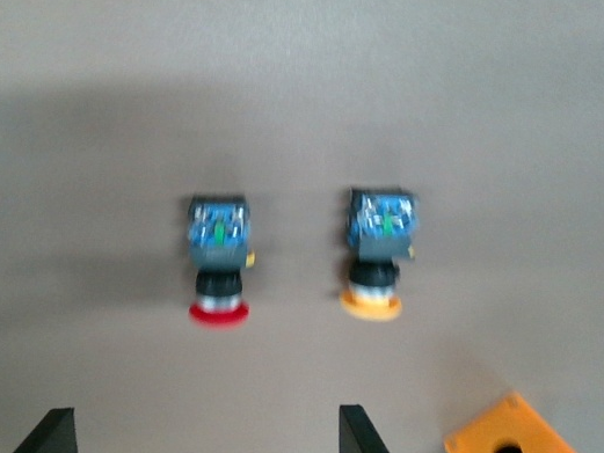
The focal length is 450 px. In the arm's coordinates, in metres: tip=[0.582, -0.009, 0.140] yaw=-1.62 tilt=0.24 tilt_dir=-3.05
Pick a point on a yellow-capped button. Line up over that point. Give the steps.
Yellow-capped button: pixel (376, 267)
Spot straight below the gripper: (209, 285)
Offset right in the picture: about 0.102 m
Offset up in the picture: about 0.007 m
Picture right, in the arm's axes = (cos(yaw), sin(yaw)) = (cos(-1.62), sin(-1.62)) = (-0.049, -0.999)
Picture up, in the arm's axes = (-sin(yaw), cos(yaw)) = (0.999, -0.049)
Move = offset right * picture right + offset up * picture up = 0.102 * (-0.049, -0.999) + 0.007 * (0.999, -0.049) = (0.002, -0.102) m
New position = tip + move = (0.582, -0.009) + (0.002, -0.102) = (0.584, -0.111) m
Length of the move = sqrt(0.002^2 + (-0.102)^2) = 0.102 m
Lined up before moving (within 0.02 m)? 0.102 >= 0.02, so no
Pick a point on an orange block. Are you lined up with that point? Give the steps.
Orange block: pixel (525, 452)
Spot straight below the gripper: (209, 285)
Offset right in the picture: about 0.218 m
Offset up in the picture: about -0.130 m
Picture right, in the arm's axes = (cos(yaw), sin(yaw)) = (cos(-1.62), sin(-1.62)) = (-0.049, -0.999)
Picture up, in the arm's axes = (-sin(yaw), cos(yaw)) = (0.999, -0.049)
Move = offset right * picture right + offset up * picture up = 0.218 * (-0.049, -0.999) + (-0.130) * (0.999, -0.049) = (-0.141, -0.211) m
New position = tip + move = (0.582, -0.009) + (-0.141, -0.211) = (0.441, -0.220) m
Length of the move = sqrt((-0.141)^2 + (-0.211)^2) = 0.254 m
Lined up (within 0.02 m)? 0.254 >= 0.02, so no
